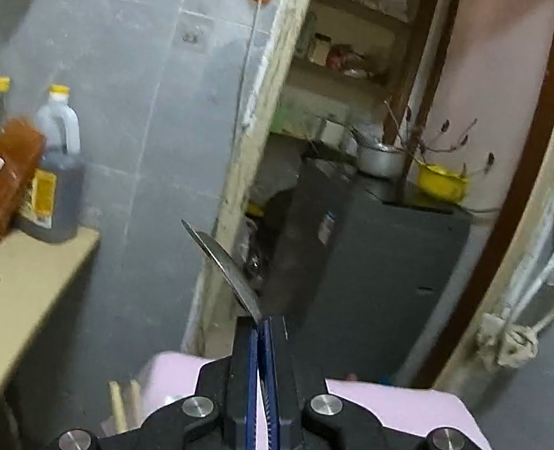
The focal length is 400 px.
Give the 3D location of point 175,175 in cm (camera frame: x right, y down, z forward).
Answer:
(-17.8, -8.6, 67.6)

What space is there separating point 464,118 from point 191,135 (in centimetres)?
127.0

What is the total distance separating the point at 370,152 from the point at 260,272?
2.427ft

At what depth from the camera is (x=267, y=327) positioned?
112 millimetres

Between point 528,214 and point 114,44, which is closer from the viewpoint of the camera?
point 114,44

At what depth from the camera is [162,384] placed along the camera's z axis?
0.409m

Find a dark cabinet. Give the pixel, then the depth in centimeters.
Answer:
(380, 268), 122.4 centimeters

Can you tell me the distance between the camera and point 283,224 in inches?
65.01

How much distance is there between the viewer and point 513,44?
3.866 ft

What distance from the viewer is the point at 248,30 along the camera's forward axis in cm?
60.5

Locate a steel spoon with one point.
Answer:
(227,269)

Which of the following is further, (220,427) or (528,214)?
(528,214)

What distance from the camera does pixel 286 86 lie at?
1942 millimetres

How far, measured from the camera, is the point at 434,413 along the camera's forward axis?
19.54 inches

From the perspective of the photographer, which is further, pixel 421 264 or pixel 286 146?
pixel 286 146

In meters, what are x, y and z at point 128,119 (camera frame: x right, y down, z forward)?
(-0.253, -0.181, 0.627)

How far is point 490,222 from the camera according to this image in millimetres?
1205

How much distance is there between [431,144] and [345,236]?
84.0 cm

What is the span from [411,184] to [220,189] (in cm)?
98.3
